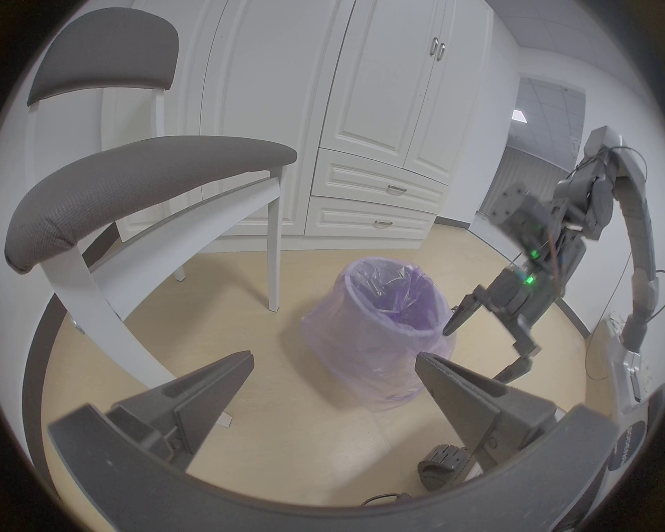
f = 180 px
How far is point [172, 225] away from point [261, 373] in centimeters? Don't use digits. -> Thirty-nine centimetres.
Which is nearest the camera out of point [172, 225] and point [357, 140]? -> Point [172, 225].
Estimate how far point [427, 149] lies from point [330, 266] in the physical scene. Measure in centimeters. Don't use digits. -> Seventy-two centimetres.
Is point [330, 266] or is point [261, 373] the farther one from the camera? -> Point [330, 266].
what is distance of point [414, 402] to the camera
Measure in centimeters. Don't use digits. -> Thirty-seven centimetres.
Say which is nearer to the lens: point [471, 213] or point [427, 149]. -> Point [427, 149].
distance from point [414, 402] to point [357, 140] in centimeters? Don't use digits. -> Eighty-six centimetres.
